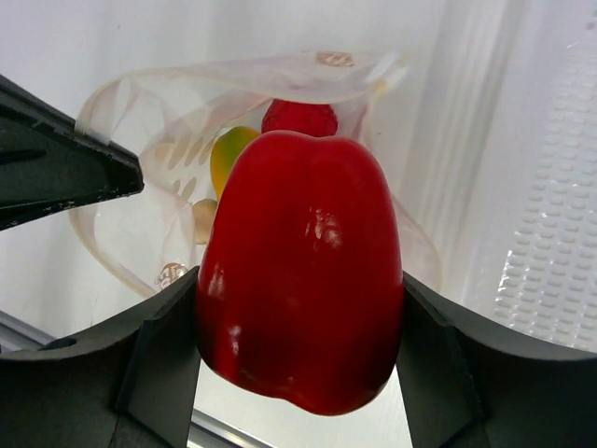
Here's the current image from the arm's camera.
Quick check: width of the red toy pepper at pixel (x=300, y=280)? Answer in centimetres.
6.1 centimetres
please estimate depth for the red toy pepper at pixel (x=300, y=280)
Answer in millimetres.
101 millimetres
